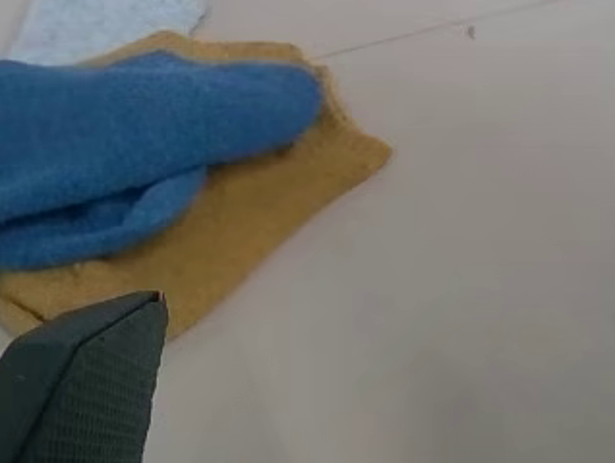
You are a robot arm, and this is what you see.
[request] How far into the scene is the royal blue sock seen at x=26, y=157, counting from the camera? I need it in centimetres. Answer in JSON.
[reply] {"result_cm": 25.2}
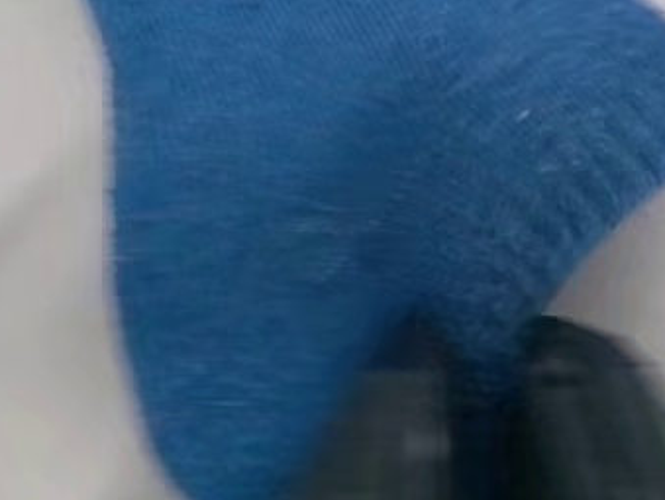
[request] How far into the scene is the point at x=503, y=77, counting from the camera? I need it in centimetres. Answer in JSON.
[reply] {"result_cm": 9.6}
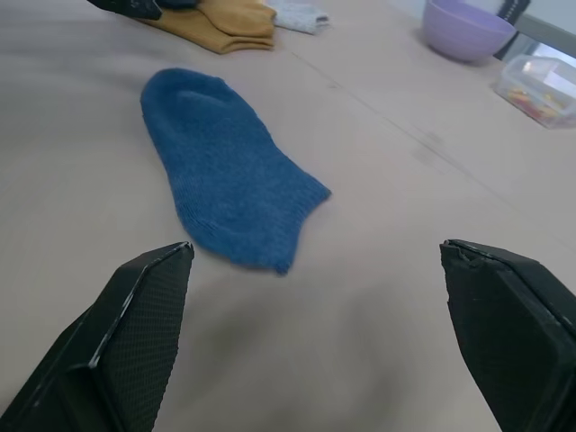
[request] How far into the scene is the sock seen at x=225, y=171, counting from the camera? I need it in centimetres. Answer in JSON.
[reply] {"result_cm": 20.6}
